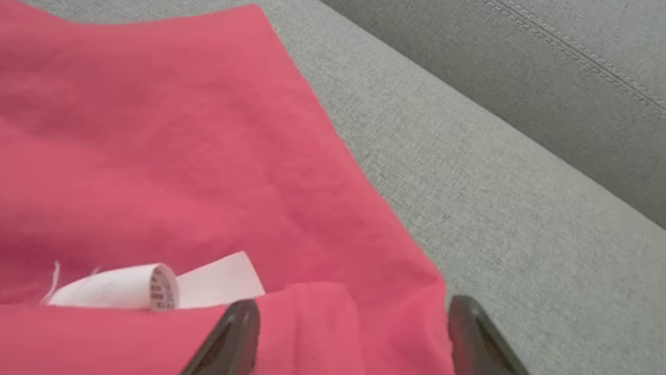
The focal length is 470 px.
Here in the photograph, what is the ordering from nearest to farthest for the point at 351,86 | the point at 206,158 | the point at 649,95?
1. the point at 206,158
2. the point at 351,86
3. the point at 649,95

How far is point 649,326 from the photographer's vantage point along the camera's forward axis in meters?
0.199

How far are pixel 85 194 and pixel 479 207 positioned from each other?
164mm

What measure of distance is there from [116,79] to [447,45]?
0.971 ft

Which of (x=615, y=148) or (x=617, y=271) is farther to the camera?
(x=615, y=148)

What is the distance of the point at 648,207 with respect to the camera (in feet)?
1.293

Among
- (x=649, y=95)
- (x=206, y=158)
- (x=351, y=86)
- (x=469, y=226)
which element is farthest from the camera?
(x=649, y=95)

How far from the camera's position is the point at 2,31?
0.642 ft

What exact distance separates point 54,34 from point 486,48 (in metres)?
0.318

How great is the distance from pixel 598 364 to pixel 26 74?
25.5 cm

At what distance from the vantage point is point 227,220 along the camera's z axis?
180 mm

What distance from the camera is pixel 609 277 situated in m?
0.212

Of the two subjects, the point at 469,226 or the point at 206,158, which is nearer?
the point at 206,158

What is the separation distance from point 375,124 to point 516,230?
0.274 feet

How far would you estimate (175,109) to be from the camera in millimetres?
191

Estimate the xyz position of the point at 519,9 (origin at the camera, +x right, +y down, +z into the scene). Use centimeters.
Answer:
(14.8, -13.9, 39.6)

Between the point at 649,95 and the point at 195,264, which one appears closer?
the point at 195,264

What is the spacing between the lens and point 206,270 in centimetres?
16.6

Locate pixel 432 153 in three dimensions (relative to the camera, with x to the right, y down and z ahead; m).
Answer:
(0.048, -0.016, 0.233)

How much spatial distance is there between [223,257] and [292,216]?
30mm

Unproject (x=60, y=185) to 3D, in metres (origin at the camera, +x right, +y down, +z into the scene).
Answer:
(-0.098, -0.001, 0.173)

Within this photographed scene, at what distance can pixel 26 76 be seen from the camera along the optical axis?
19.1 cm

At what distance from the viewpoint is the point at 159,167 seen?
0.612 ft
